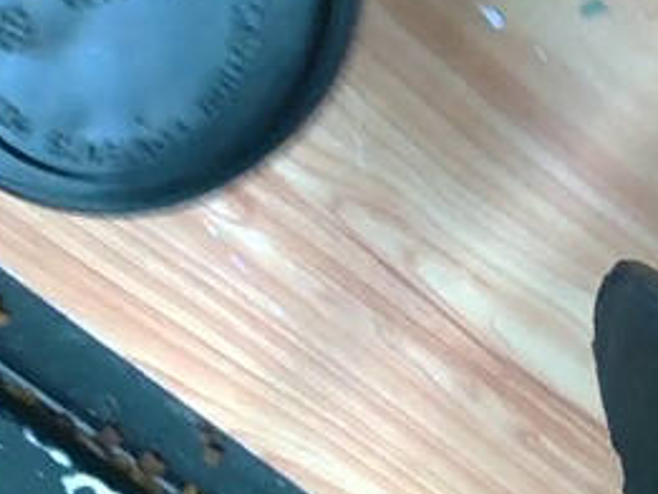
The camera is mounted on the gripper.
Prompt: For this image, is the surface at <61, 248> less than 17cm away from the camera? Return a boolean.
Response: false

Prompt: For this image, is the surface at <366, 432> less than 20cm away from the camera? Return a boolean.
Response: false

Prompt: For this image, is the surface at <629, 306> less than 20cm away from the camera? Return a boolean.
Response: true

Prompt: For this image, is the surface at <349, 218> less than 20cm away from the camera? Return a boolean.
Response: false

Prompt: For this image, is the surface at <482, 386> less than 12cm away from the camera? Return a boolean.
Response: false

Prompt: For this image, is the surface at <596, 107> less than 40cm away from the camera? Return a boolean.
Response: true

